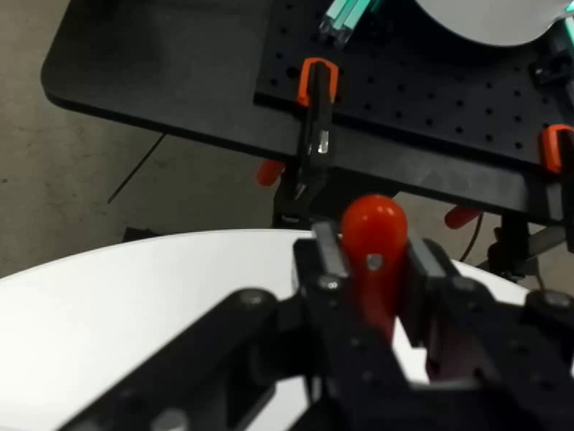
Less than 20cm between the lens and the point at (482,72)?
Nope
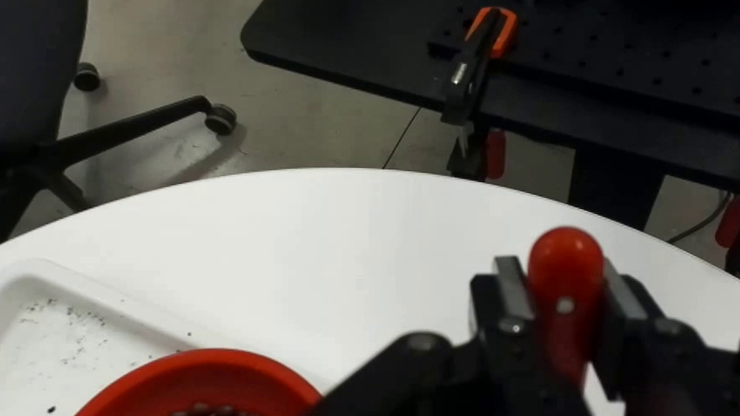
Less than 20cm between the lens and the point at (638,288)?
Yep
